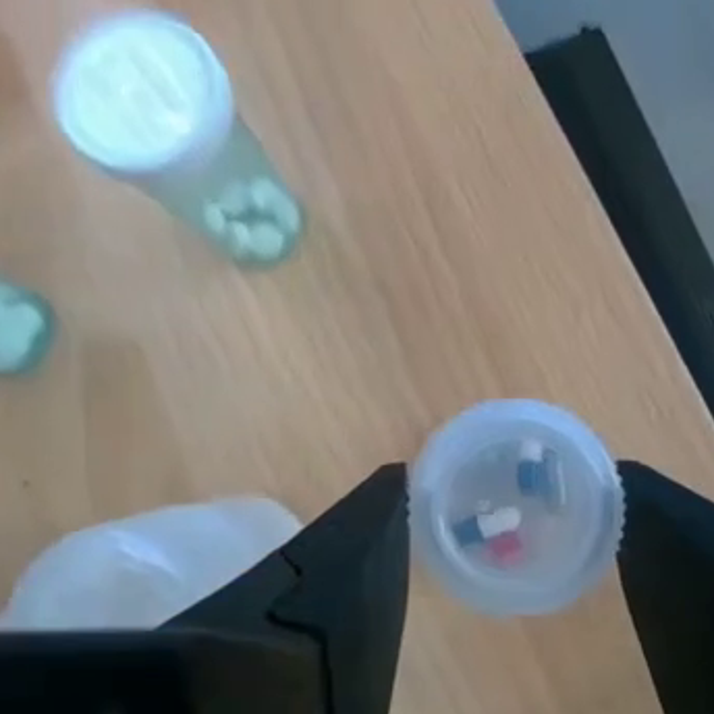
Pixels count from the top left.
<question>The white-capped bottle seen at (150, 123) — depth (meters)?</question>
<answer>Approximately 0.103 m.</answer>
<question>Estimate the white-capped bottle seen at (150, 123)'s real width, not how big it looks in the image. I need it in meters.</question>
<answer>Maybe 0.023 m.</answer>
